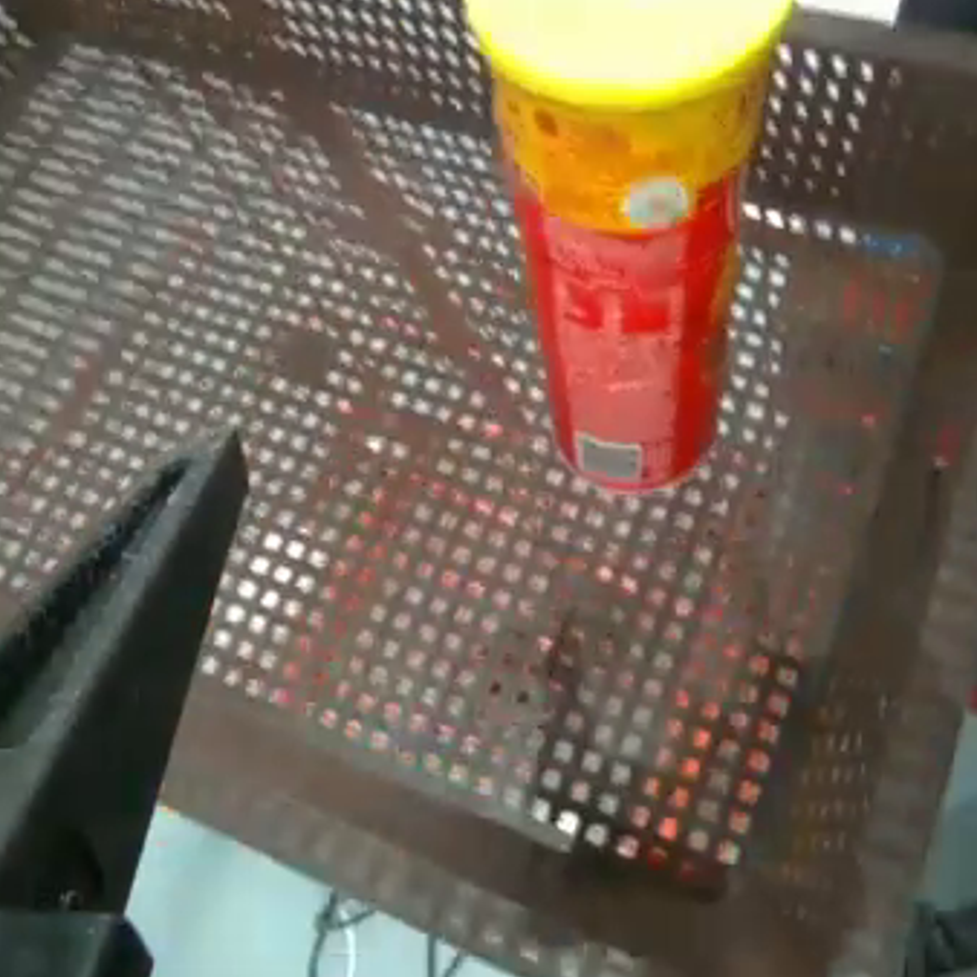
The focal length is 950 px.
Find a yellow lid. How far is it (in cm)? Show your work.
Location: (599, 44)
Opposite edges: (484, 47), (767, 47)
Size in pixels = 767 - 484 = 283 px
Physical size: about 5.5 cm
Depth = focal length * physical size / size in pixels = 950 * 5.5 / 283 = 18.5 cm
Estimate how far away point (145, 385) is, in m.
0.412
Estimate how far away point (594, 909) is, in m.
0.312
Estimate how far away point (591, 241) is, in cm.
22.7
